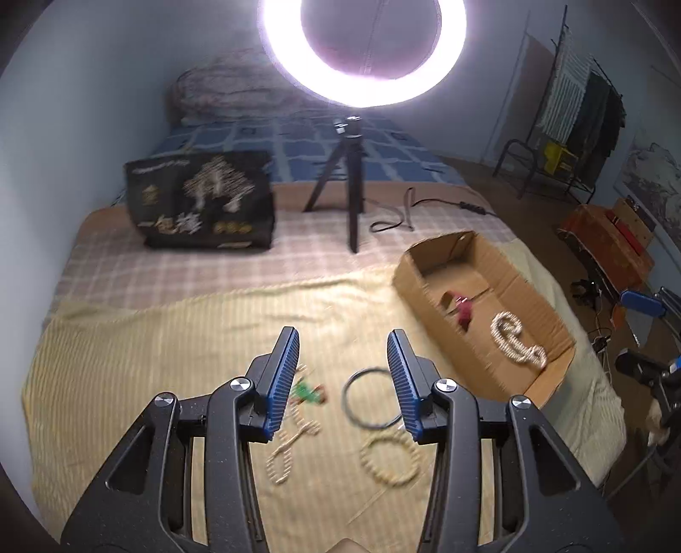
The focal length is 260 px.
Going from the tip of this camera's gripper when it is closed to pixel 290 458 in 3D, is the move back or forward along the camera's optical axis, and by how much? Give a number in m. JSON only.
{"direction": "forward", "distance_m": 0.070}

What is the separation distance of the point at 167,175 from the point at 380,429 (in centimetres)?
41.5

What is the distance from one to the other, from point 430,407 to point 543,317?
365 mm

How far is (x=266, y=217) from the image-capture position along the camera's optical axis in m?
0.350

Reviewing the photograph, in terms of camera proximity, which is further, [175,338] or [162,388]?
[175,338]

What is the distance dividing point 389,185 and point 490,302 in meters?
0.354

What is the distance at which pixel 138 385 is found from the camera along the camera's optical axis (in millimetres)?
209

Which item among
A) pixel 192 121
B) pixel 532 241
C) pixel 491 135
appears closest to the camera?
pixel 192 121

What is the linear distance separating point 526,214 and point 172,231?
74.67 inches

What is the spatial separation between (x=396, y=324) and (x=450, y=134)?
194.3cm

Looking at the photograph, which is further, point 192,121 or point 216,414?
point 192,121

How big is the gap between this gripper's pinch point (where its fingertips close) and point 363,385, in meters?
0.165

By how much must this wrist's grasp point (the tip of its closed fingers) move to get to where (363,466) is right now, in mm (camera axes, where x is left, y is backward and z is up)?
(-23, -73, -159)

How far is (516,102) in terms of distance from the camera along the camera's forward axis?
150.5 cm

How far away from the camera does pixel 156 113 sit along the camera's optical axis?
0.646 meters

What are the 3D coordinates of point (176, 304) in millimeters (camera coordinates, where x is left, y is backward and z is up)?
(213, -291, -47)

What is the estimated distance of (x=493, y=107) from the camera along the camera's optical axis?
1550mm

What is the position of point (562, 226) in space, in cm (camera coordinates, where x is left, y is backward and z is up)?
(-151.0, -129.5, 28.8)

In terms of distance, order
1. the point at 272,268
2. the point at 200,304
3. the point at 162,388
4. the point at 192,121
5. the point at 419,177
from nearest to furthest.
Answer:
the point at 162,388, the point at 200,304, the point at 272,268, the point at 419,177, the point at 192,121

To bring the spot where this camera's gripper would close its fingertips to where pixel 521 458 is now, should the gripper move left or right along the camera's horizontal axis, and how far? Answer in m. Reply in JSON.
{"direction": "right", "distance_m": 0.046}

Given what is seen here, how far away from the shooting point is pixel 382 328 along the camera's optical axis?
0.320 metres

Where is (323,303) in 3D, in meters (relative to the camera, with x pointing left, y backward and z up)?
(0.022, -0.333, -0.044)

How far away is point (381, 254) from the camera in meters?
0.418

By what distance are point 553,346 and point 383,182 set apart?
0.497 meters

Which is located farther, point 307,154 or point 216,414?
point 307,154

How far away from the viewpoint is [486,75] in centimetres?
133.2

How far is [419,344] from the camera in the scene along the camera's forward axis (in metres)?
0.308
